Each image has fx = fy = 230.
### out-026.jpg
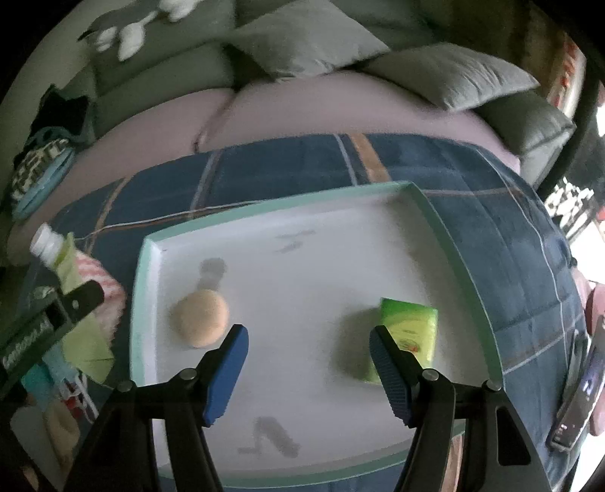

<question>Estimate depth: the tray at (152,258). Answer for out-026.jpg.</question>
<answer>~8.4 inches</answer>
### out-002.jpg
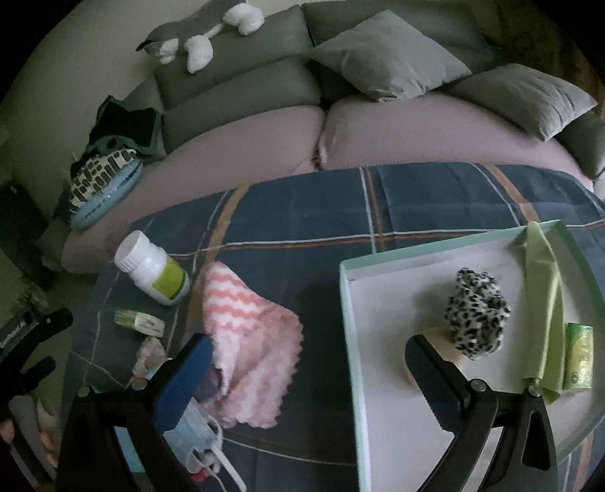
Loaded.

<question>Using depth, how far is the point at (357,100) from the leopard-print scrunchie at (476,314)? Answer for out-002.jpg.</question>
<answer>~28.5 inches</answer>
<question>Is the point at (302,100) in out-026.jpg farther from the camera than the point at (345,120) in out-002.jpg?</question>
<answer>no</answer>
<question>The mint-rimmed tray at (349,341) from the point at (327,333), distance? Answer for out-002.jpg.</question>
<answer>~1.5 inches</answer>
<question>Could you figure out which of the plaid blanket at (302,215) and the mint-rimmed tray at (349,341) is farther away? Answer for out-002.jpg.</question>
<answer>the plaid blanket</answer>
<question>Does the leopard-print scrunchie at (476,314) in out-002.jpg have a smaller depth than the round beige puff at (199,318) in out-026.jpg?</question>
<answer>yes</answer>
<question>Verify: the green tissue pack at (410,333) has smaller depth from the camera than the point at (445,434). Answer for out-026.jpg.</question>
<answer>no</answer>
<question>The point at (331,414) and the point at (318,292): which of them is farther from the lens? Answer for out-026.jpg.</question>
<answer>the point at (318,292)</answer>
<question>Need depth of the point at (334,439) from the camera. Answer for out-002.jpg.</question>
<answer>~5.7 inches</answer>
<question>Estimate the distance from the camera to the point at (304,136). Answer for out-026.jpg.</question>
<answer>~13.2 inches</answer>
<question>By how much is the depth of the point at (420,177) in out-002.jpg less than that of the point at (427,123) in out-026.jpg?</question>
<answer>3.0 inches</answer>
